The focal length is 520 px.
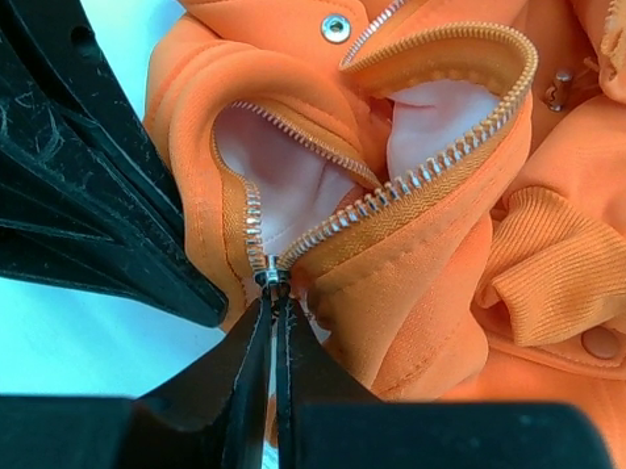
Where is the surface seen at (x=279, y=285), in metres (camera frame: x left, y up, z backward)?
(0.009, -0.014, -0.140)

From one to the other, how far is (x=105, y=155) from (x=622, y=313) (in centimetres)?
19.2

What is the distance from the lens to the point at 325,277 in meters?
0.132

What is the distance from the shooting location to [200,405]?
0.234ft

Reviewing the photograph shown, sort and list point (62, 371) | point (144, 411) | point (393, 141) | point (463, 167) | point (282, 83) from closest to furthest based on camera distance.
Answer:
point (144, 411) → point (463, 167) → point (282, 83) → point (393, 141) → point (62, 371)

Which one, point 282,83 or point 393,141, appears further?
point 393,141

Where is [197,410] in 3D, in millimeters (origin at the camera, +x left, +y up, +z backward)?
(16, -24, -69)

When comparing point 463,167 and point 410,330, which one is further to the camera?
point 410,330

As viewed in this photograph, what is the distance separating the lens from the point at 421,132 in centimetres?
18.7

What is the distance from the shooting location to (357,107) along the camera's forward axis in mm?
219

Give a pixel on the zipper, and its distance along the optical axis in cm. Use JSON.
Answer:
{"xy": [429, 168], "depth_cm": 12.0}

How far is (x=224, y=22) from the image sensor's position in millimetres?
250

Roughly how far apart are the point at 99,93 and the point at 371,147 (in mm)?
115

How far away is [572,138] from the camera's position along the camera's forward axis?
0.704 ft

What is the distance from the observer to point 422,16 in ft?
0.764

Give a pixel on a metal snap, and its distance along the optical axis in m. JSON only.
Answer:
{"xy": [334, 26], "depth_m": 0.241}

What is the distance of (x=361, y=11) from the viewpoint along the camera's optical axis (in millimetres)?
244

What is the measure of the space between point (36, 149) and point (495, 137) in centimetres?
10.7

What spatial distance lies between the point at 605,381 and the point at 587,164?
9.9cm
